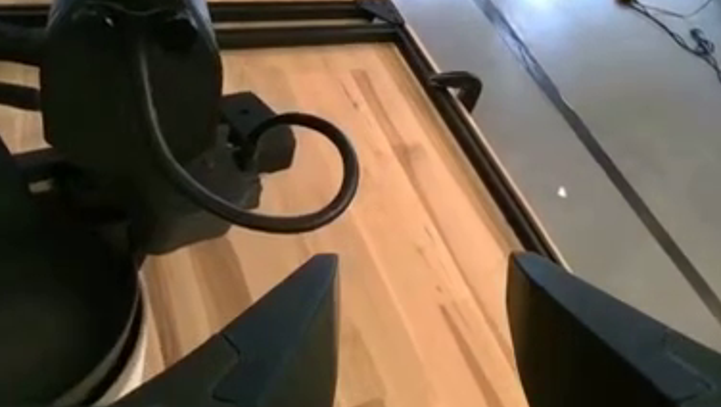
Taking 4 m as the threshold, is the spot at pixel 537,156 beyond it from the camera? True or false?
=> False.
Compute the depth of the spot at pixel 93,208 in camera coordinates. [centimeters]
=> Approximately 31.3 cm.
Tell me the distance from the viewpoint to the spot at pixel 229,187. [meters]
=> 0.316 m or so.
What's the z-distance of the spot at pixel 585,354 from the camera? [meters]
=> Looks like 0.077 m.
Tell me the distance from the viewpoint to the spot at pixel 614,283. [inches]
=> Roughly 78.5 in from the viewpoint.
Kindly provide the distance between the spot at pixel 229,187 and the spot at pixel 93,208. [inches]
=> Straight line: 2.7 in.
